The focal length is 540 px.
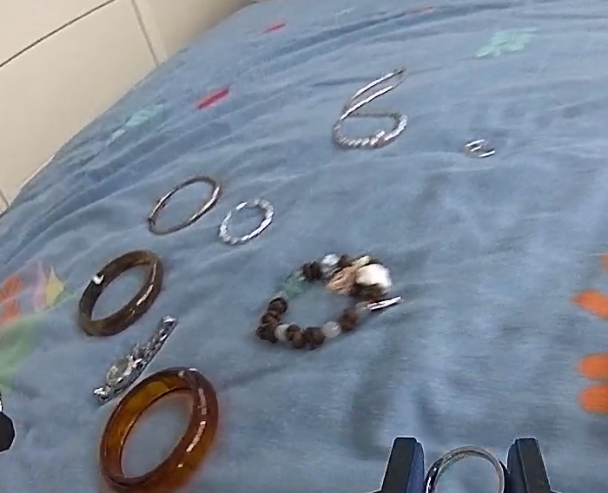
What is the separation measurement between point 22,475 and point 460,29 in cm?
60.2

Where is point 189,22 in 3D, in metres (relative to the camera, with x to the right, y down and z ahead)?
(-0.452, -0.796, 1.789)

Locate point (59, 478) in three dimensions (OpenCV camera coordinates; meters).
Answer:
(-0.149, 0.121, 0.265)

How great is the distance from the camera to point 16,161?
126.1 centimetres

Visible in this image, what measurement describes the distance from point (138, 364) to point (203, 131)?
0.305 meters

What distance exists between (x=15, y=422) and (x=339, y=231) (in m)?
0.265

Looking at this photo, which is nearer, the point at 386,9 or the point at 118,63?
the point at 386,9

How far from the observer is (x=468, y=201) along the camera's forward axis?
0.939 ft

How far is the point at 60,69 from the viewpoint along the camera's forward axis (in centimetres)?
135.4

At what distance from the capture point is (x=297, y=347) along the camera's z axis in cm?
25.5

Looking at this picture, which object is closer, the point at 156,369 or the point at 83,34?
the point at 156,369

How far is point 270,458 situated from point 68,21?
1527 mm

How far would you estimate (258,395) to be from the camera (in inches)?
9.63

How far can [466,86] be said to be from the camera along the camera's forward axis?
42.7 cm

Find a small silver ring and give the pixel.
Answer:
(466, 489)

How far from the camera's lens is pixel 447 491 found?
0.165 m

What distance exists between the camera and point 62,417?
0.310 m

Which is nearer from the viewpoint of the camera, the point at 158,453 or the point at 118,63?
the point at 158,453
